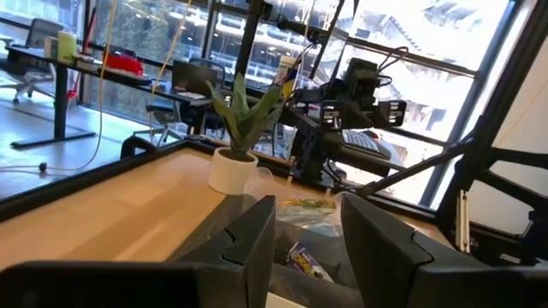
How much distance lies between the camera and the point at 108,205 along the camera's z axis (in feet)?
1.406

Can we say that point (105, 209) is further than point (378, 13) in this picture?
No

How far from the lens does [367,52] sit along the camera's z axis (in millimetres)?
3266

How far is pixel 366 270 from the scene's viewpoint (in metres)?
0.082

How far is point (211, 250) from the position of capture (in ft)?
0.210

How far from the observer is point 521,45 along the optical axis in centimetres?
61.8

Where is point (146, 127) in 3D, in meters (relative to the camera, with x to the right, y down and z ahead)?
(-1.708, -0.396, 3.636)

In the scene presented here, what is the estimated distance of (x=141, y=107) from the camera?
3559 millimetres

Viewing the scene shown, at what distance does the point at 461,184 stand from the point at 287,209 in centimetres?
52.9

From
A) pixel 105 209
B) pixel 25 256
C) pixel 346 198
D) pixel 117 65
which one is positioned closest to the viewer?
pixel 346 198

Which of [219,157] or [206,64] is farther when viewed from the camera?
[206,64]

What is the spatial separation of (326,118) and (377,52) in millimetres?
3072

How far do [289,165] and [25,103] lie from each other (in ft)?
13.212

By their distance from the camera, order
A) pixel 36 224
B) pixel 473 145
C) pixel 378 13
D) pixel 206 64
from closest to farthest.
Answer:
pixel 36 224 → pixel 473 145 → pixel 206 64 → pixel 378 13

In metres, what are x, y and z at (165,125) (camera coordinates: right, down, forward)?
(-1.245, -0.357, 3.105)

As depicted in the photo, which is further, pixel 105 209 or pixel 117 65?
pixel 117 65

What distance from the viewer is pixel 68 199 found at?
41.5 cm

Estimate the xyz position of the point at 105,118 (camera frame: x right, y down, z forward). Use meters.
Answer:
(-2.241, -0.507, 3.608)

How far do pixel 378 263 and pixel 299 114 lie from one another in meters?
0.842

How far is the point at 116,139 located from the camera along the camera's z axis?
3.044m

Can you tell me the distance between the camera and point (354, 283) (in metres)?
0.401

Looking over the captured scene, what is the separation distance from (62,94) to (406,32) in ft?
11.966

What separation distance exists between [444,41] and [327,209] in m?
3.471
